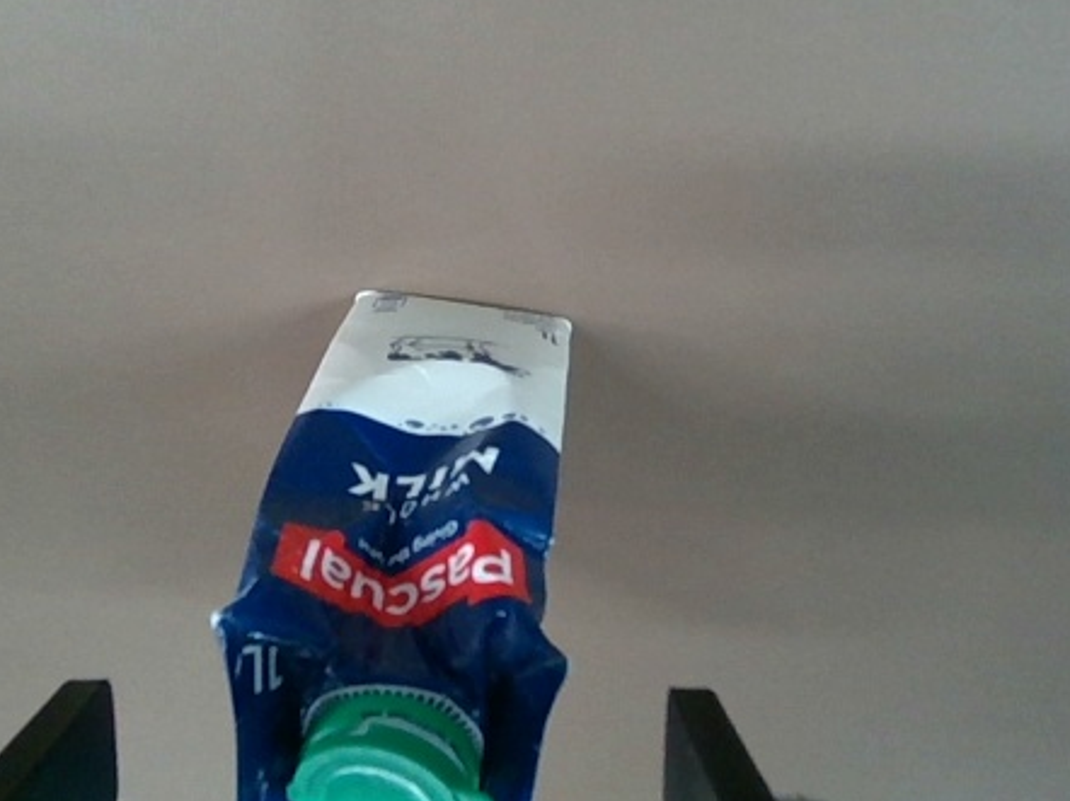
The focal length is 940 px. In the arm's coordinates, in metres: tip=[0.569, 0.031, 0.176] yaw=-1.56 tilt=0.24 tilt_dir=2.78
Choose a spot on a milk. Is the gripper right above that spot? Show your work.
Milk: at (407, 584)
Spot straight below the gripper: (399, 709)
Offset right in the image ≈ 0.000 m
Offset up in the image ≈ 0.014 m
Image right, in the arm's axes = (cos(yaw), sin(yaw)) = (cos(-1.56), sin(-1.56)) = (0.011, -1.000)
Image up, in the arm's axes = (-sin(yaw), cos(yaw)) = (1.000, 0.011)
Move = offset right * image right + offset up * image up = 0.000 * (0.011, -1.000) + 0.014 * (1.000, 0.011) = (0.014, 0.000) m
Target = tip + move = (0.569, 0.031) + (0.014, 0.000) = (0.583, 0.031) m
Distance to move = sqrt(0.014^2 + 0.000^2) = 0.014 m
Lined up (within 0.02 m)? 0.014 < 0.02, so yes
